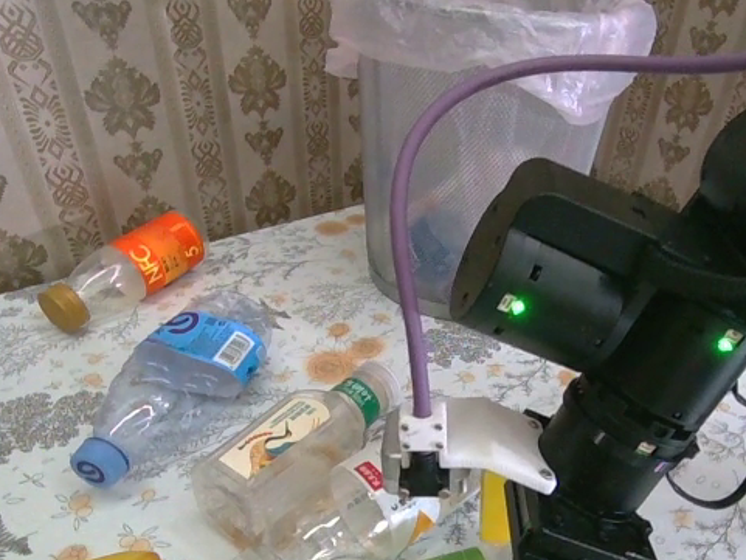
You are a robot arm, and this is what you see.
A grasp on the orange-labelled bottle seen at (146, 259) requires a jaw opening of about 5.7 centimetres.
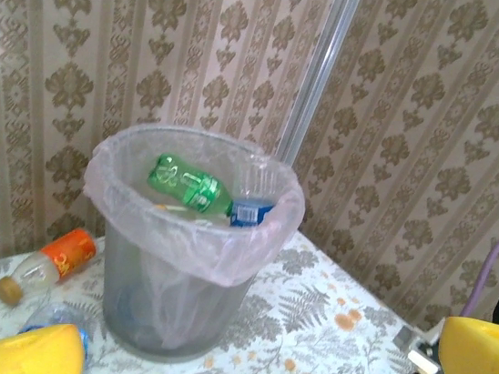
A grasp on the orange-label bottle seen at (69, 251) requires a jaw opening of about 7.2 centimetres.
